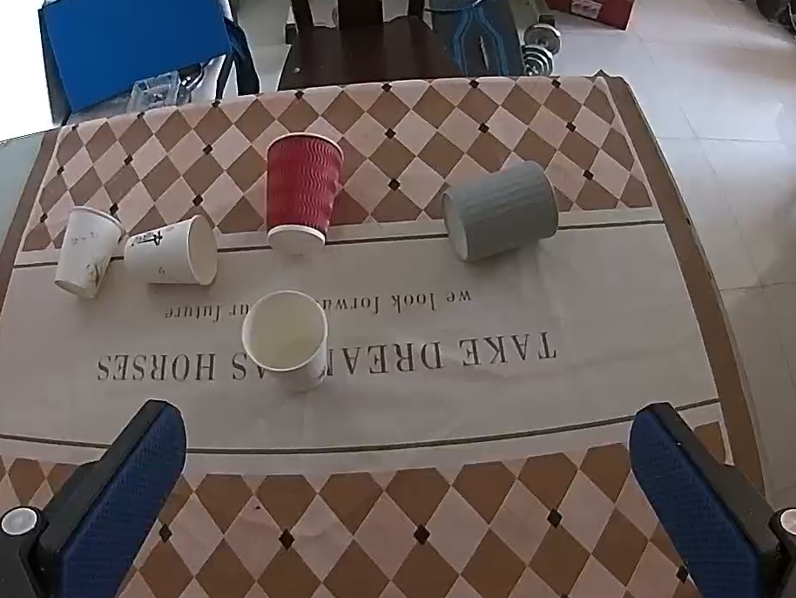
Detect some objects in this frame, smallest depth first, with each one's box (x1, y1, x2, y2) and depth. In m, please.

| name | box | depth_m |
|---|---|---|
| white paper cup | [241, 290, 327, 391] | 0.479 |
| white paper cup | [124, 215, 218, 286] | 0.516 |
| gray ribbed cup | [443, 162, 558, 262] | 0.531 |
| white paper cup | [54, 207, 123, 299] | 0.540 |
| red paper cup | [266, 133, 343, 255] | 0.554 |

